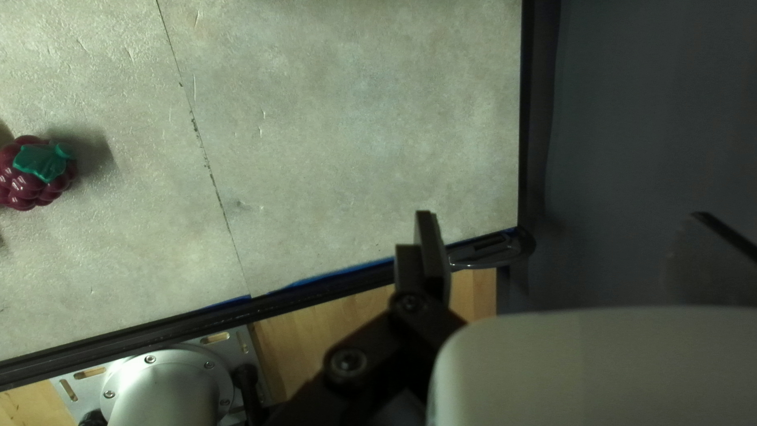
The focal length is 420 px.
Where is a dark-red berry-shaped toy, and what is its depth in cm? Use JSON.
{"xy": [38, 161], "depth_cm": 29.5}
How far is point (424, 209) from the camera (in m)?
0.447
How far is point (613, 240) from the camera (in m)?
0.437
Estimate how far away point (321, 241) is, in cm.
42.8
